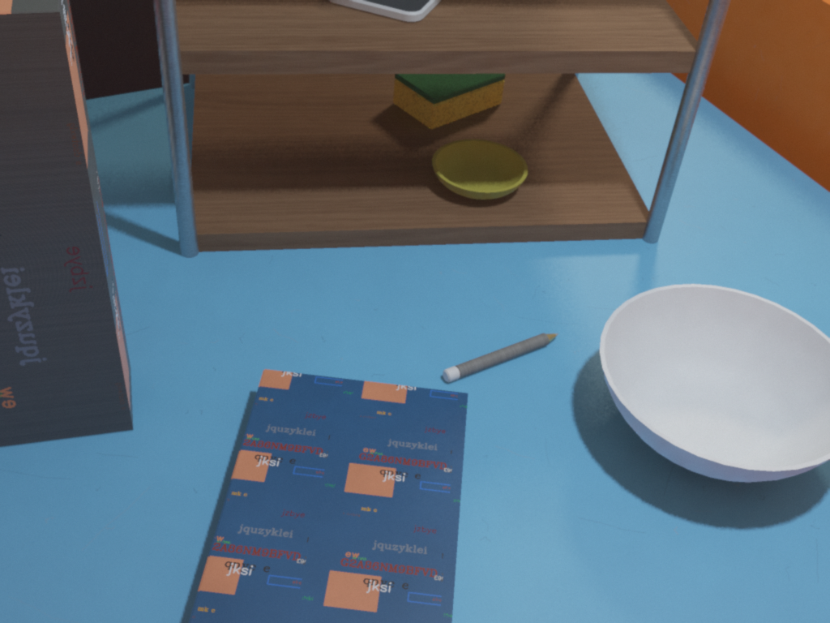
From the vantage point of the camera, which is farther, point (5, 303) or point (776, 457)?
point (776, 457)

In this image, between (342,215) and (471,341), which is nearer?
(471,341)

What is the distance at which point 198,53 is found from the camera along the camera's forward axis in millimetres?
656

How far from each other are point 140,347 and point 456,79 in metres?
0.40

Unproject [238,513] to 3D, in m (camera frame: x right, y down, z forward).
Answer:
(-0.101, 0.115, 0.557)

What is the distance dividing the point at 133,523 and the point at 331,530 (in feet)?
0.40

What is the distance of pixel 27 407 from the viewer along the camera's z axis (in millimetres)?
592

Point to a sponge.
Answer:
(447,96)

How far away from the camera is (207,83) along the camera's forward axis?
0.93 m

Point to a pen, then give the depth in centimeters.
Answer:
[498,356], 69.1 centimeters

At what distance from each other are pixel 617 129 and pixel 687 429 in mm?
394

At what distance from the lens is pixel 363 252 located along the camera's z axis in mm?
781

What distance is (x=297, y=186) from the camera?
0.81 m

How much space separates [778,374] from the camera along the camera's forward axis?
2.239ft

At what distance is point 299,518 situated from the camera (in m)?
0.56

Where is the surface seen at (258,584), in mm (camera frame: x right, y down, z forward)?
(-84, 146, 524)

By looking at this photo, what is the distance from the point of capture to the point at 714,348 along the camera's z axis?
2.300 ft

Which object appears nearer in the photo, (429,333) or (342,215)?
(429,333)

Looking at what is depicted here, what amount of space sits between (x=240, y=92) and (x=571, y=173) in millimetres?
321
